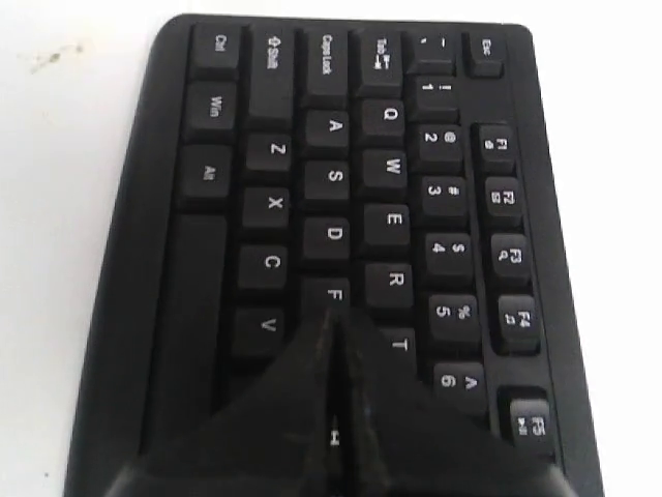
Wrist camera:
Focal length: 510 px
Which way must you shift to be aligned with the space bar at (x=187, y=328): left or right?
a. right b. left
b.
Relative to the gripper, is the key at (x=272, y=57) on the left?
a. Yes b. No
a.
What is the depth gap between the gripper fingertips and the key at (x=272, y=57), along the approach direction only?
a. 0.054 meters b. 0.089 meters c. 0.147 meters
b.
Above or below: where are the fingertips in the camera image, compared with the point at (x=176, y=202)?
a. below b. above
a.
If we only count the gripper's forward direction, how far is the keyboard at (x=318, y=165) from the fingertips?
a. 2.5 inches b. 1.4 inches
a.
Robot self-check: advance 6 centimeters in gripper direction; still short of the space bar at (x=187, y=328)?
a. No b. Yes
a.
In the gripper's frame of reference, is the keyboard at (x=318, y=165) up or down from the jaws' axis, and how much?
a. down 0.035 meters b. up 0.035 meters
b.
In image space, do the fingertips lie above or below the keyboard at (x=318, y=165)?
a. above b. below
b.
